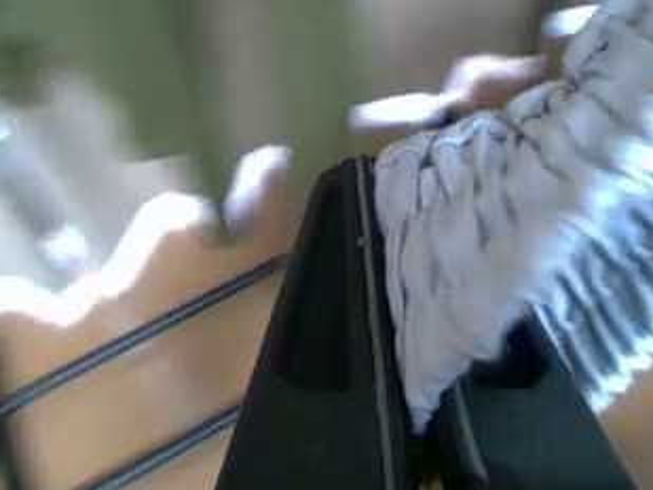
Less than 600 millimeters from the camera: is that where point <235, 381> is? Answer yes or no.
No.
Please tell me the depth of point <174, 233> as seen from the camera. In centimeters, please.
104.9 centimeters.
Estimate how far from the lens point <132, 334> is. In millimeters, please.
949 millimeters.
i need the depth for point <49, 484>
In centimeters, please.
84.8 centimeters.
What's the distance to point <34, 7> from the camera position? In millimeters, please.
578 millimeters.
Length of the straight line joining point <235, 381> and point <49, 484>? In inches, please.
9.9 inches.
